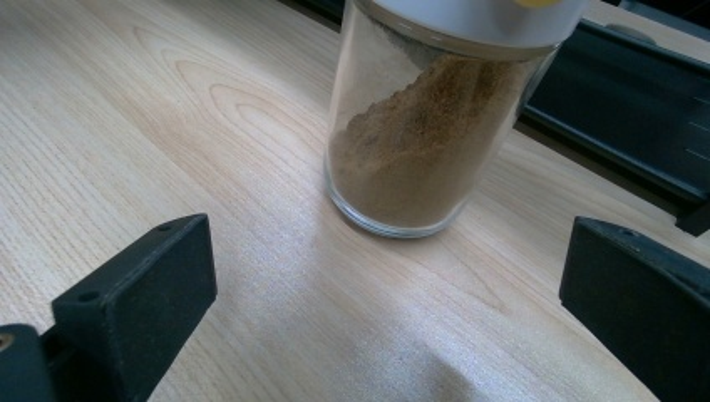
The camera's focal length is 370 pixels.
Estimate how far from the lens the spot at pixel 551,280 is.
(A) 9.0 cm (B) 16.3 cm (C) 5.0 cm
B
How much distance separates the camera from the spot at pixel 252,92?
(A) 62.6 cm (B) 104.6 cm (C) 37.4 cm (D) 22.4 cm
D
I need to know: is the spot at pixel 238,201 over 40 cm from the camera?
(A) Yes (B) No
B
